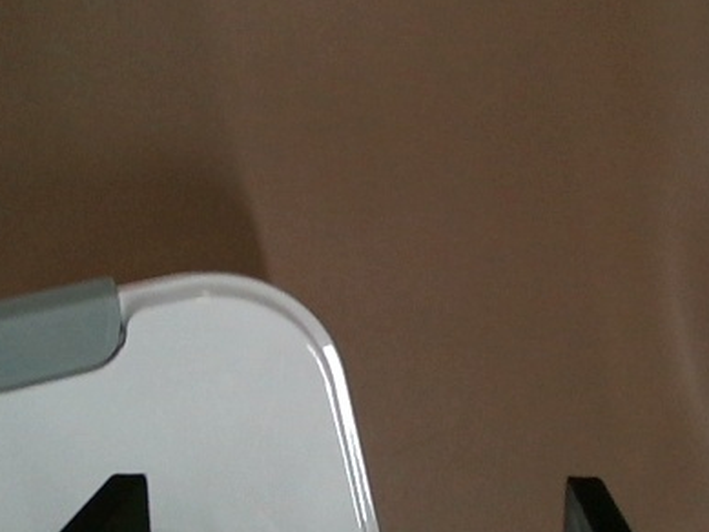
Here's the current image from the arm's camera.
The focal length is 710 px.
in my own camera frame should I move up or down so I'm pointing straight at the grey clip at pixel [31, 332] up
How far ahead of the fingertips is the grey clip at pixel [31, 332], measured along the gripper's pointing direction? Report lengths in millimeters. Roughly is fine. 113 millimetres
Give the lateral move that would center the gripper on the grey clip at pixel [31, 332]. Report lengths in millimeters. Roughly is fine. 135 millimetres left
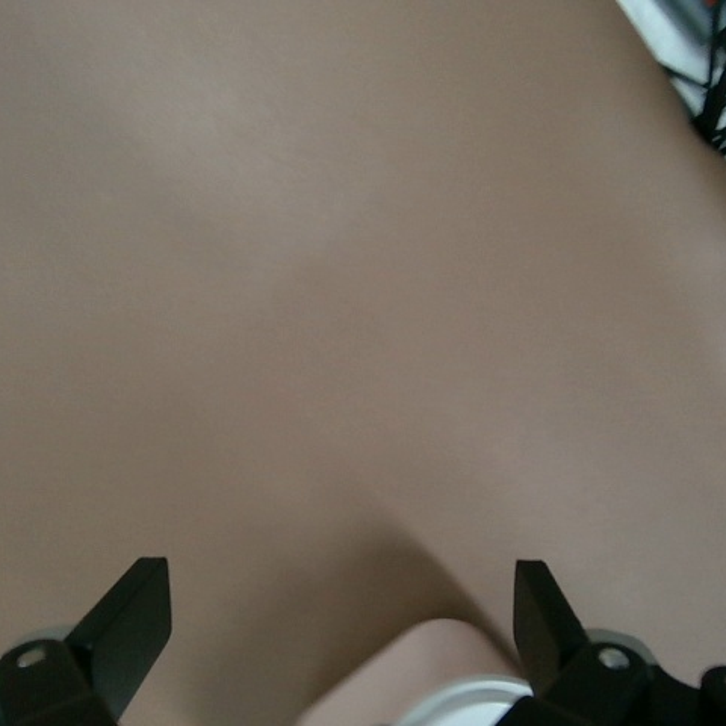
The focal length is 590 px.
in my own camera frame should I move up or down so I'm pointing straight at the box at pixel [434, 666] down
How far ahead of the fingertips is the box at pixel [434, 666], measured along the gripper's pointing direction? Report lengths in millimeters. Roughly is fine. 229 millimetres
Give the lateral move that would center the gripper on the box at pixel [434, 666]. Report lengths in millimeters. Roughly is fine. 49 millimetres right
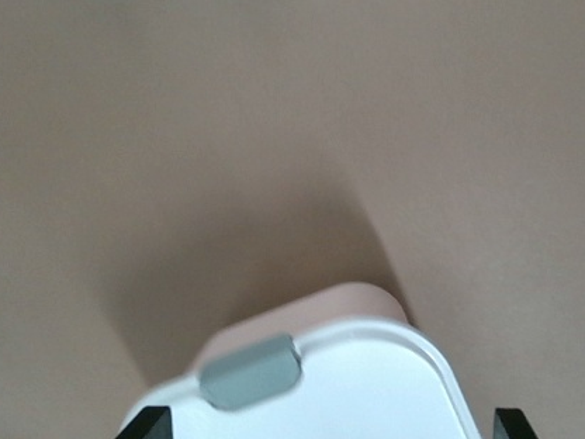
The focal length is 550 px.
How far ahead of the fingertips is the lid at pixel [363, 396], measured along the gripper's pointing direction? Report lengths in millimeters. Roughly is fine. 183 millimetres
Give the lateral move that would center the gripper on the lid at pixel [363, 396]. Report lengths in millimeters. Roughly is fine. 8 millimetres right
